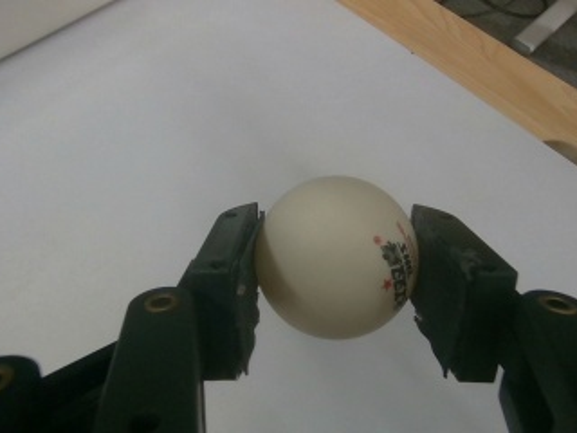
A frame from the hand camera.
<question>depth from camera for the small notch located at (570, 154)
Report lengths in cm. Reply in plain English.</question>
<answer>The depth is 32.2cm.</answer>
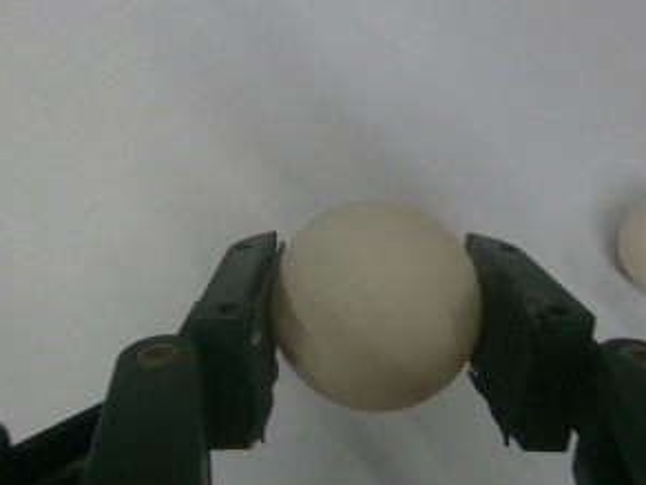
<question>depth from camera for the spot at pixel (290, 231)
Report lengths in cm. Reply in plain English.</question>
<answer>The depth is 18.0cm.</answer>
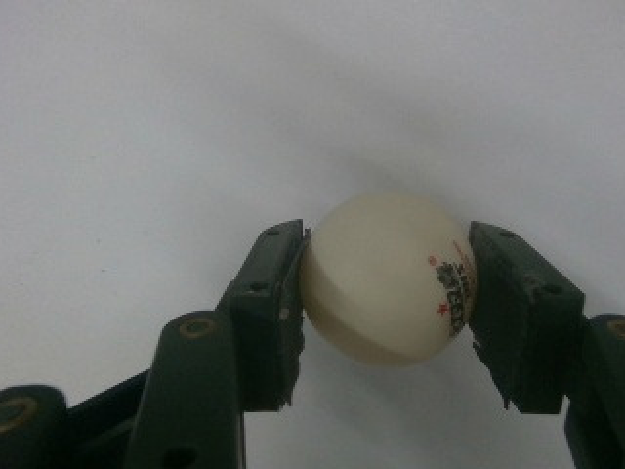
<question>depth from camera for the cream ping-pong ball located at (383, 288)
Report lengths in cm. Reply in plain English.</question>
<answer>The depth is 7.6cm.</answer>
